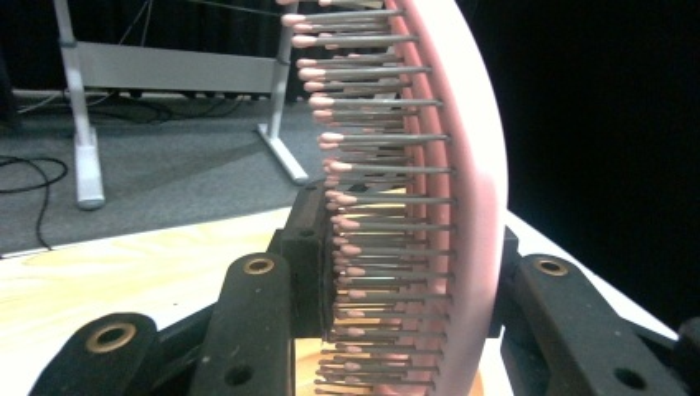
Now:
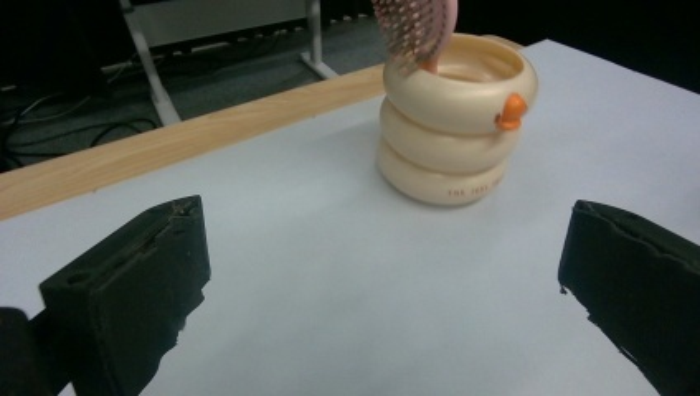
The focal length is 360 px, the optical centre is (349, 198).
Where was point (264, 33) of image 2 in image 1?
[226, 95]
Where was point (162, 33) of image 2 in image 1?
[106, 75]
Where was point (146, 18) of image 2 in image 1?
[89, 57]
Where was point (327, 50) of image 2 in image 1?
[287, 126]
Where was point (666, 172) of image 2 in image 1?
out of view
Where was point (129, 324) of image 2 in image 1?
on the gripper
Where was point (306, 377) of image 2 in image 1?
out of view
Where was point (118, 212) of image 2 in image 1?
out of view
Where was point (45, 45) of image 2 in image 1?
out of view
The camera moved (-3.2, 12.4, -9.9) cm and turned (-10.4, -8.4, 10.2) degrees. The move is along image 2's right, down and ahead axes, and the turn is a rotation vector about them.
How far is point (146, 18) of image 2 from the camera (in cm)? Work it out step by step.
In image 1: (89, 57)
Lens distortion: small
Corrected for the turn = (89, 57) rotated by (10.4, 8.4, -10.2) degrees = (121, 38)
Shift in x = 121 - 146 = -25 px
Pixels from centre = 121 - 349 = -228 px
Depth = (focal length * move right - pixels from centre * move ahead) / shift = (360 * (-3.2) - (-228) * (-9.9)) / (-25) = (-1152 - 2257.2) / (-25) = -3409.2 / (-25) = 136.4 cm
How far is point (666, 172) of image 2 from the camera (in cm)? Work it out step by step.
In image 1: out of view, so can't triangulate
Depth: about 31.3 cm
